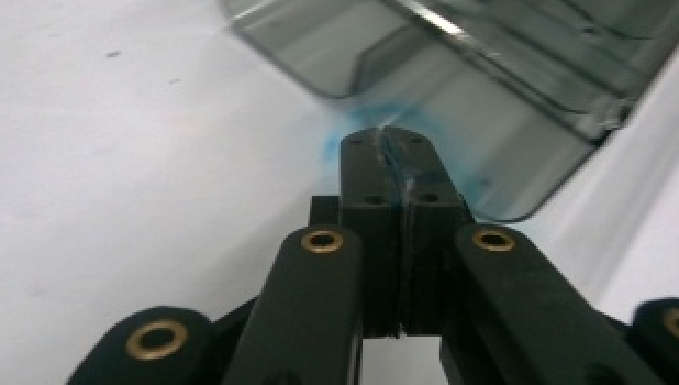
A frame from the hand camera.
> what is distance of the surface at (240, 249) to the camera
12.3 cm
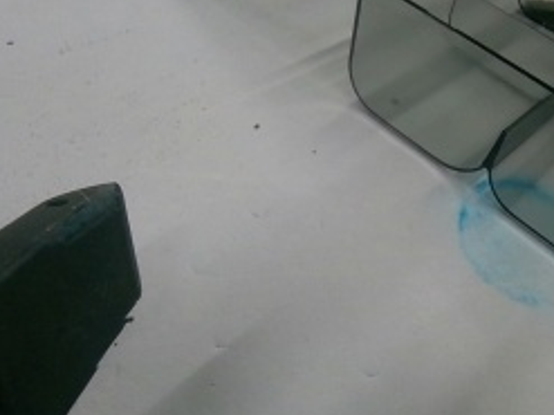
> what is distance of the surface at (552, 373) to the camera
11.6 cm
